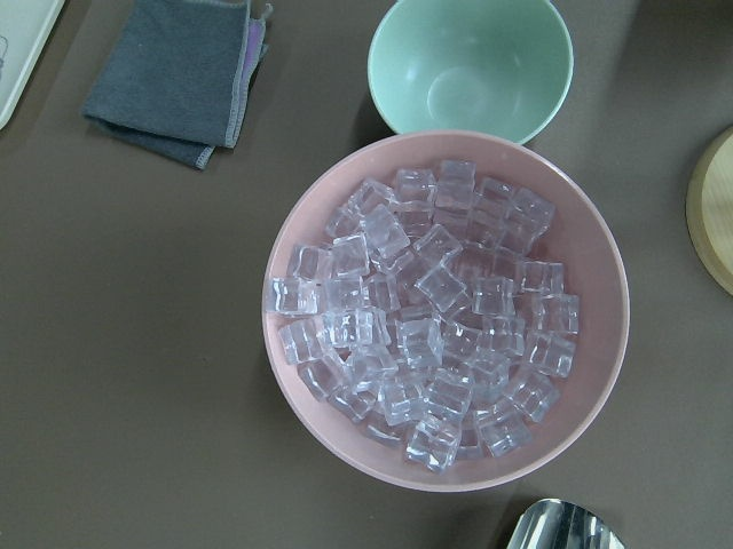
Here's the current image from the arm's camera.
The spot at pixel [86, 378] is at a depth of 41.0 cm.
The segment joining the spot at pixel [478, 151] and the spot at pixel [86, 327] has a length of 32.5 cm.
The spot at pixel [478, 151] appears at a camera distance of 32.0 cm.
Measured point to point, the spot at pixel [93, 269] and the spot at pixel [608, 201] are 39.9 cm apart.
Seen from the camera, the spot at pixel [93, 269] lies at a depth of 42.3 cm.
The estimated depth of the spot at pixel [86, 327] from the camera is 41.6 cm.
